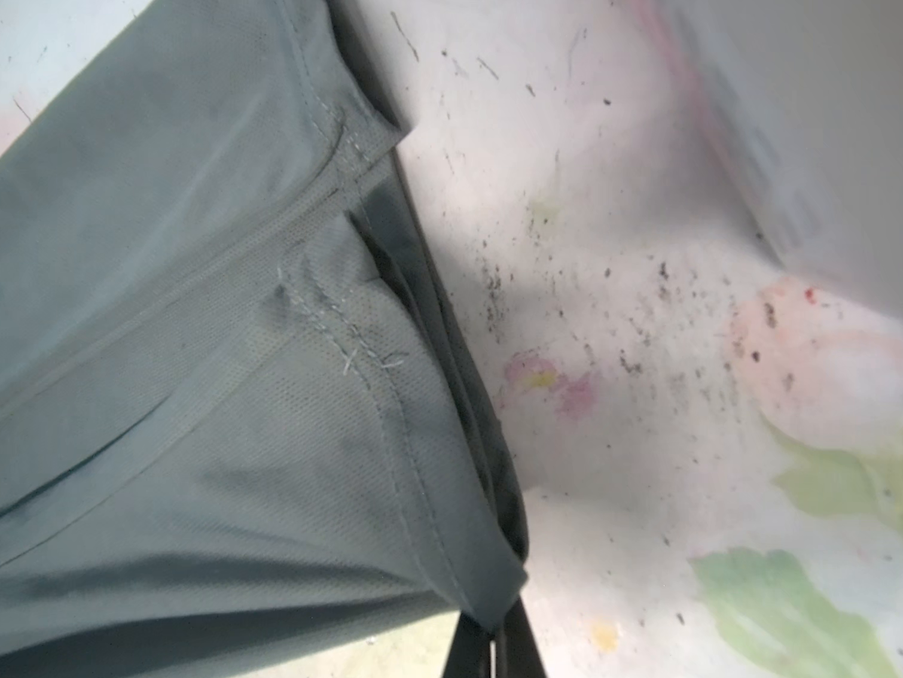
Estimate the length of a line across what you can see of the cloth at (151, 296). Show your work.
Actual size ≈ 22.3 cm
Opposite edges: (102, 52), (227, 674)
Size in pixels = √((227 - 102)² + (674 - 52)²) = 634 px
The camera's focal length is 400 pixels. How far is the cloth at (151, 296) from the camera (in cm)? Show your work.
Depth = focal length · actual size / size in pixels = 400 · 22.3 / 634 = 14.1 cm
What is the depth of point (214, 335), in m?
0.144
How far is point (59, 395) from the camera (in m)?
0.172
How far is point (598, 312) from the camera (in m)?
0.114
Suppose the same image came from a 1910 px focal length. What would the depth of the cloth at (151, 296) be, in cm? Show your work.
Depth = focal length · actual size / size in pixels = 1910 · 22.3 / 634 = 67.2 cm
